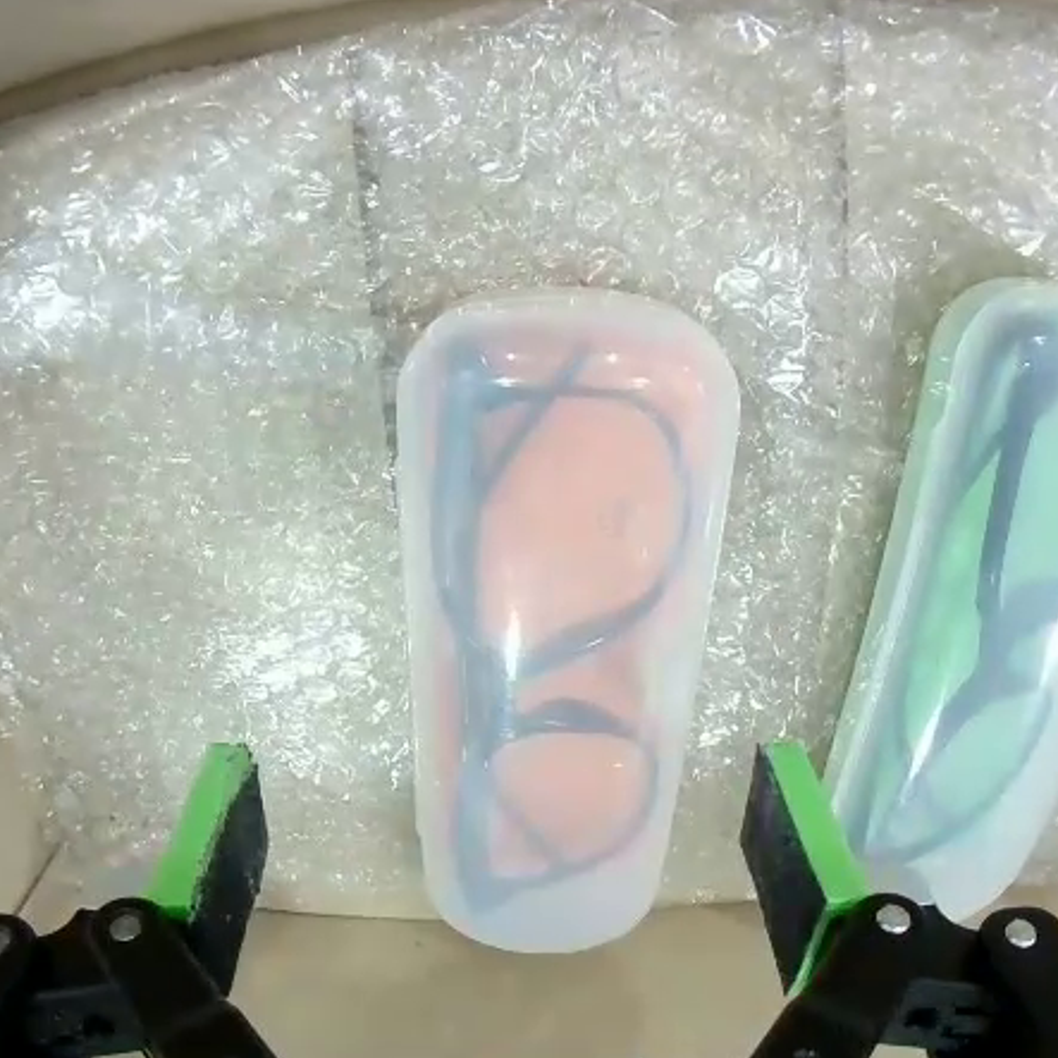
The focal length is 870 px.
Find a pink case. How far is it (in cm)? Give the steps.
Pixel: (564, 662)
Endpoints: (407, 620), (705, 620)
Apparent size = 705 - 407 = 298 px
Physical size ~ 6.7 cm
Depth = focal length * physical size / apparent size = 870 * 6.7 / 298 = 19.6 cm
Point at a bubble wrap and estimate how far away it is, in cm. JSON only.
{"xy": [156, 447], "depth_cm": 18.2}
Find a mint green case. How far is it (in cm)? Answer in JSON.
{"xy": [1004, 591], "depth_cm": 16.2}
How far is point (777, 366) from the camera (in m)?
0.168
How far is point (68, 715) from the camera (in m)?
0.217
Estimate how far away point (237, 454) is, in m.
0.183
